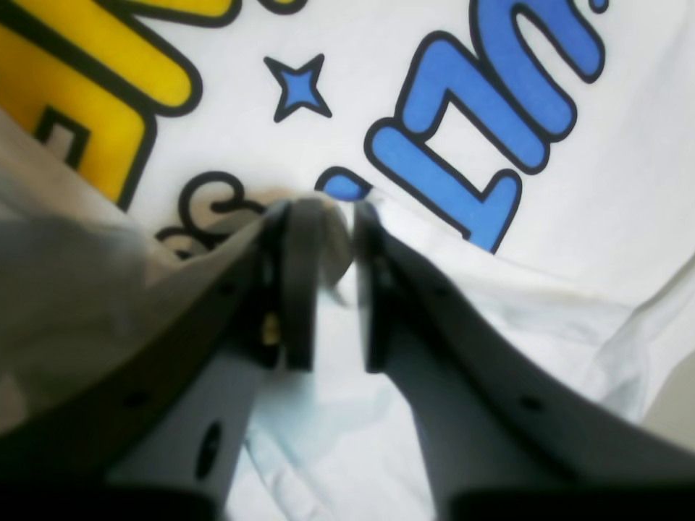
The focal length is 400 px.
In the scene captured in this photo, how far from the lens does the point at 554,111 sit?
0.535 feet

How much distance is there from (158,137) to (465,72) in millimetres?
110

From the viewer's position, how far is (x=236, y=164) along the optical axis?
0.122 m

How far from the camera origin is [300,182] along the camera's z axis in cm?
12.9

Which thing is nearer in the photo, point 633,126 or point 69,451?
point 69,451

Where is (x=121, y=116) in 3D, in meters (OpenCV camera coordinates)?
(-0.067, -0.043, 0.115)

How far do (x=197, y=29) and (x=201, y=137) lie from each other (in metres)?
0.037

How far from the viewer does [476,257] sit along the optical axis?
154 millimetres

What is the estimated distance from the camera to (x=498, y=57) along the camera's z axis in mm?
156

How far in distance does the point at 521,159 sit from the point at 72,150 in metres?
0.154

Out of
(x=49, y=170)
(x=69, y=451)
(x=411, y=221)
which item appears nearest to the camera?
(x=69, y=451)

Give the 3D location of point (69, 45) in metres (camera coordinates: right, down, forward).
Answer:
(-0.082, -0.063, 0.113)

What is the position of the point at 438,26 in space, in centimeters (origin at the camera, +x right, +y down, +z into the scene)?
(3.4, -8.7, 14.8)

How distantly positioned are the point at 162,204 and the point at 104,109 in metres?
0.033

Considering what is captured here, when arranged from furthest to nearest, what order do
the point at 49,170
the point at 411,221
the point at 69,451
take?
the point at 411,221 → the point at 49,170 → the point at 69,451

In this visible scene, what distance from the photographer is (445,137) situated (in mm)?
146

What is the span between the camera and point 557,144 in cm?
16.5

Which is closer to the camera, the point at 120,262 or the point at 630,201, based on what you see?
the point at 120,262

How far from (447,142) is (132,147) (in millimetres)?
105

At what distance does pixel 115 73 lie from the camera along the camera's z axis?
4.63 inches

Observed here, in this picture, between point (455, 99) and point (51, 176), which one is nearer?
point (51, 176)

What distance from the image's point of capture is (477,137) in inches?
5.94
